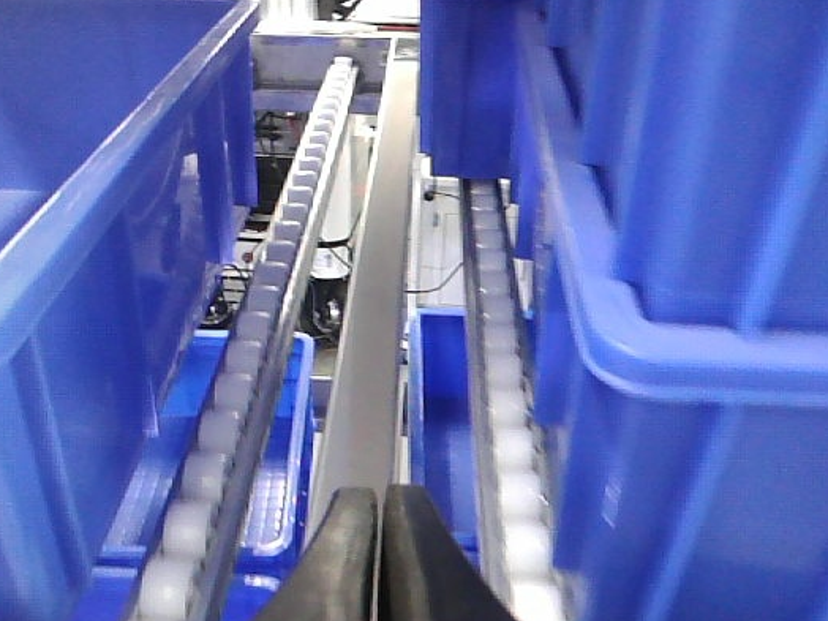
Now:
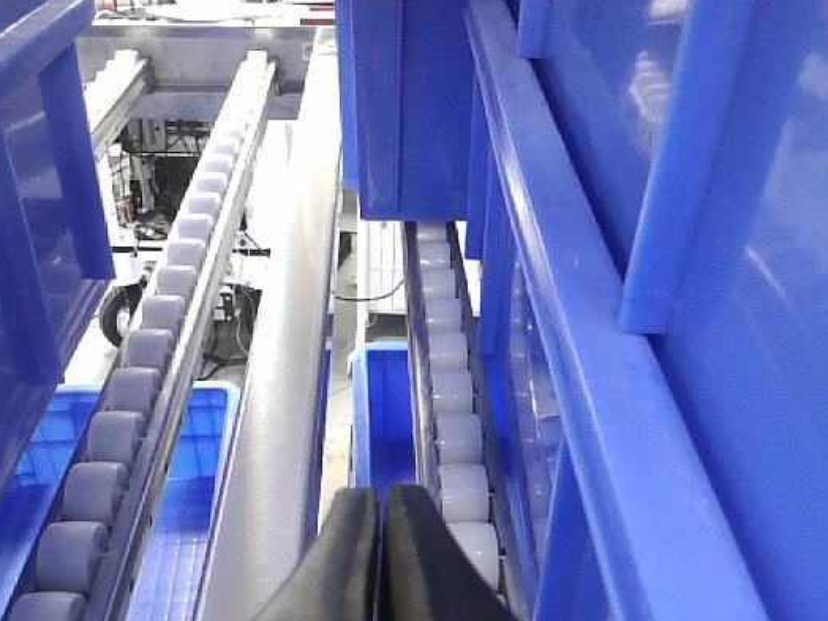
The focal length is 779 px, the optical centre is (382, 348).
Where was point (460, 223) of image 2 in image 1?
[505, 182]
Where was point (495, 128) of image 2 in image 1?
[527, 86]
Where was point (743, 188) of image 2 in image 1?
[627, 83]
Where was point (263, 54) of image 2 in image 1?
[347, 59]
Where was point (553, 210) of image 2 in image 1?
[555, 121]
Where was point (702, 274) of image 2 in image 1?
[614, 128]
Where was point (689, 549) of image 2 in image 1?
[592, 227]
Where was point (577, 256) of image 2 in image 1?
[565, 139]
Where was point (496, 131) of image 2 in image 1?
[528, 87]
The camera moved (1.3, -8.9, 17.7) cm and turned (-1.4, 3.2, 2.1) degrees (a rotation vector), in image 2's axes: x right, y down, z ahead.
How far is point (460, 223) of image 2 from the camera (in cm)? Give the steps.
Match in image 1: (505, 182)
Lens distortion: small
Corrected for the turn = (505, 182) rotated by (1.4, -3.2, -2.1) degrees = (455, 160)
Parallax in y = 160 - 223 = -63 px
Pixels from centre = 160 - 348 = -188 px
Depth = (focal length * move down - pixels from centre * move ahead) / parallax = (779 * (-8.9) - (-188) * 17.7) / (-63) = (-6933.1 - (-3327.6)) / (-63) = -3605.5 / (-63) = 57.2 cm
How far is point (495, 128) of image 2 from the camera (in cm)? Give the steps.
Match in image 1: (527, 86)
Lens distortion: small
Corrected for the turn = (527, 86) rotated by (1.4, -3.2, -2.1) degrees = (473, 63)
Parallax in y = 63 - 128 = -65 px
Pixels from centre = 63 - 348 = -285 px
Depth = (focal length * move down - pixels from centre * move ahead) / parallax = (779 * (-8.9) - (-285) * 17.7) / (-65) = (-6933.1 - (-5044.5)) / (-65) = -1888.6 / (-65) = 29.1 cm
